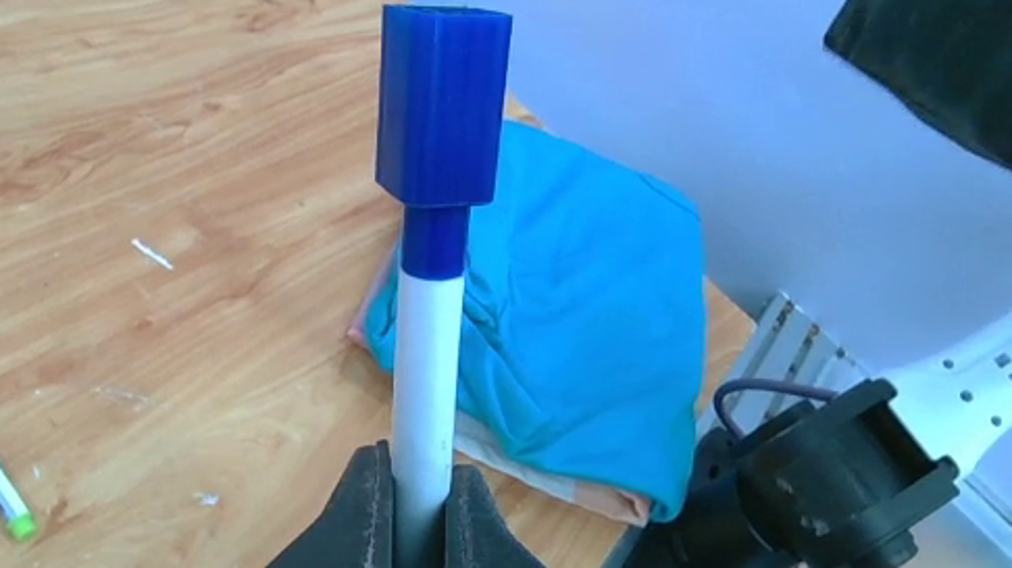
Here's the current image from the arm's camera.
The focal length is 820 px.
Operator: How long do you think the dark blue cap located at (x=444, y=55) is, in inches?
Robot: 0.9 inches
Operator: Measure the width of the dark blue cap located at (x=444, y=55) from the image. I need it in inches.
Robot: 0.6 inches
